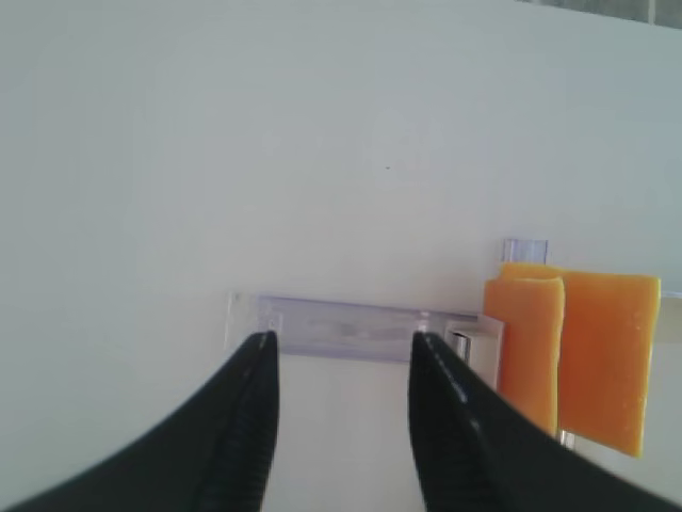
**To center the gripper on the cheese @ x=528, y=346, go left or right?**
right

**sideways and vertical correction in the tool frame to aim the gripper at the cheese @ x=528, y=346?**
3.6in to the right, 2.9in down

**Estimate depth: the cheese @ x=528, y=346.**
10.1in

